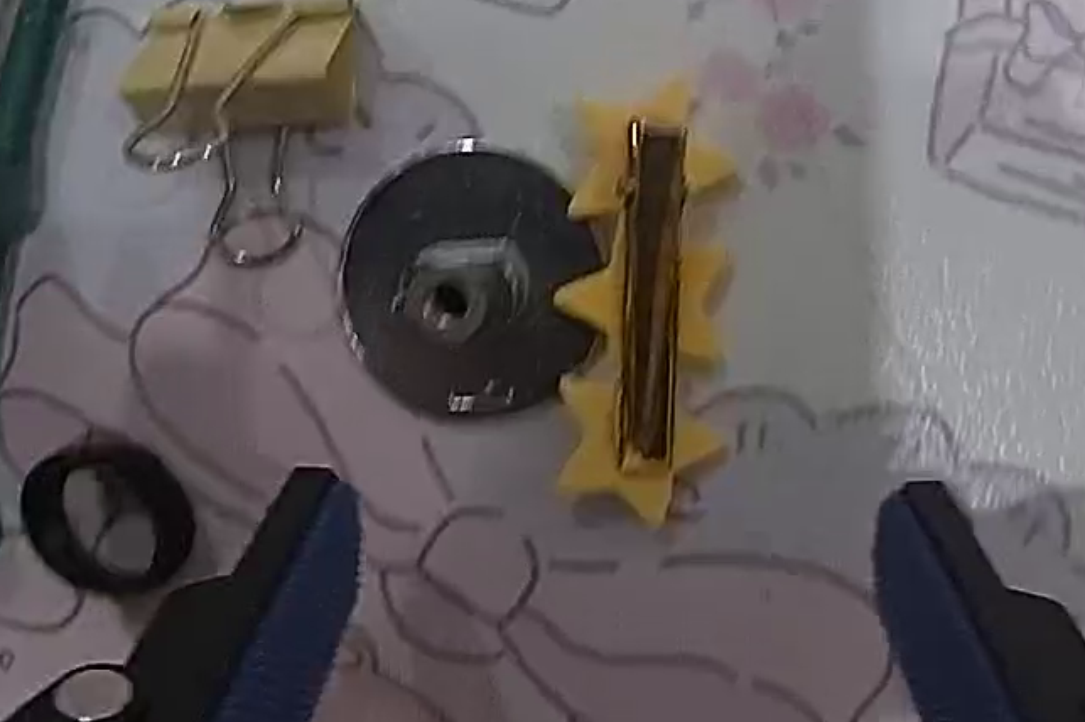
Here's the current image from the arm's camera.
which way does the round metal disc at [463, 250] need to move to get to the yellow star hair clip? left or right?
Answer: Right.
Looking at this image, is the round metal disc narrow enough for a gripper whose fingers open to 63 millimetres? Yes or no?
Answer: Yes.
